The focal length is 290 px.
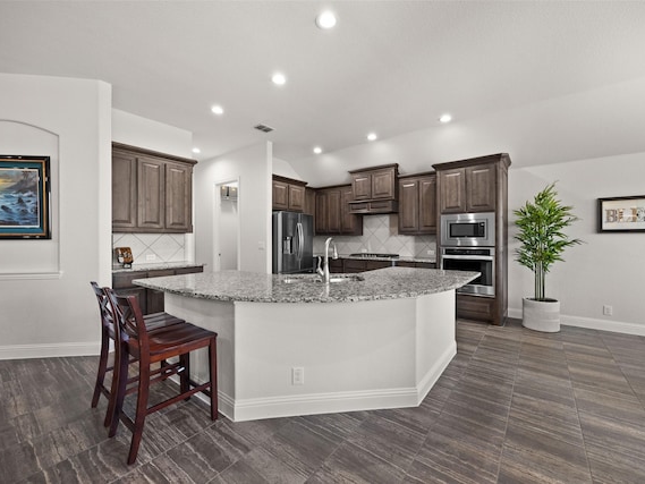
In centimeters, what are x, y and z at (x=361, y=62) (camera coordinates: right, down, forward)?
(36, -165, 268)

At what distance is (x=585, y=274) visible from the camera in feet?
12.9

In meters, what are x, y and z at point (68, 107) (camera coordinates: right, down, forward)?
(-2.64, -1.41, 3.12)

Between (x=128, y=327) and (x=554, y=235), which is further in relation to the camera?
(x=554, y=235)

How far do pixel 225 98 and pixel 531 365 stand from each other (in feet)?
14.1

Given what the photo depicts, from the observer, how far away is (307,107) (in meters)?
3.63

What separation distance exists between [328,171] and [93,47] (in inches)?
156

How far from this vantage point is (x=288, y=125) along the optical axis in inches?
165

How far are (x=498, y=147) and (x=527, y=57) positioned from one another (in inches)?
69.6

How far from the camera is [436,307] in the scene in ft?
8.22

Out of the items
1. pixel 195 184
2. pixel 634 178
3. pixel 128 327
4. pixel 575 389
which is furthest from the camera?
pixel 195 184

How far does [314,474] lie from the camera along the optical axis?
4.97 ft

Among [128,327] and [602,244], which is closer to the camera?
[128,327]

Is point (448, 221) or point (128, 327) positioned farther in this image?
point (448, 221)

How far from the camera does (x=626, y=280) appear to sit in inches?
145

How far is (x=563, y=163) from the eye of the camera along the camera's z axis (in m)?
4.03

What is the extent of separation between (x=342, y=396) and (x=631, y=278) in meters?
4.20

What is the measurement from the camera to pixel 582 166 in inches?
154

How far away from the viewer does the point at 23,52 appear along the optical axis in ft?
8.87

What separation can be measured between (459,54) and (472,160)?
6.13 ft

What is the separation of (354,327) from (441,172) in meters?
3.30

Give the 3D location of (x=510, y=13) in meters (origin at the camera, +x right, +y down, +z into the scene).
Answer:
(1.35, -1.65, 2.06)

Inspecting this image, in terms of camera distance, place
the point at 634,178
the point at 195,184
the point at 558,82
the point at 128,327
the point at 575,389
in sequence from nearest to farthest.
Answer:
1. the point at 128,327
2. the point at 575,389
3. the point at 558,82
4. the point at 634,178
5. the point at 195,184
